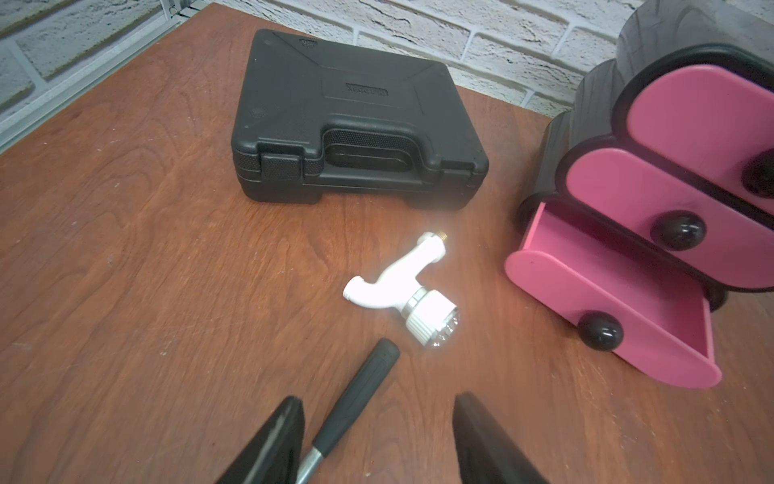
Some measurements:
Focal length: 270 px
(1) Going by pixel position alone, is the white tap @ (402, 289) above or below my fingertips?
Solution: above
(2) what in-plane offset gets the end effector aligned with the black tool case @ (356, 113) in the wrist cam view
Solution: left 2.3 cm and up 7.8 cm
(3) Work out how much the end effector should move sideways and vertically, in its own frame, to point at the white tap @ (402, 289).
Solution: right 1.6 cm and down 3.7 cm
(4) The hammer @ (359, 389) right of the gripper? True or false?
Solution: false
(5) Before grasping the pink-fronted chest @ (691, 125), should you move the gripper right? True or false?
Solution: true
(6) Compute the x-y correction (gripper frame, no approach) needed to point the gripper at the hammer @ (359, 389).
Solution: left 1.5 cm and down 7.3 cm
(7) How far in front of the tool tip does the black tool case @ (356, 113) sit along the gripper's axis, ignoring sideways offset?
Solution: ~21.6 cm
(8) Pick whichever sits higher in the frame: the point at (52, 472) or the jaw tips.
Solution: the jaw tips
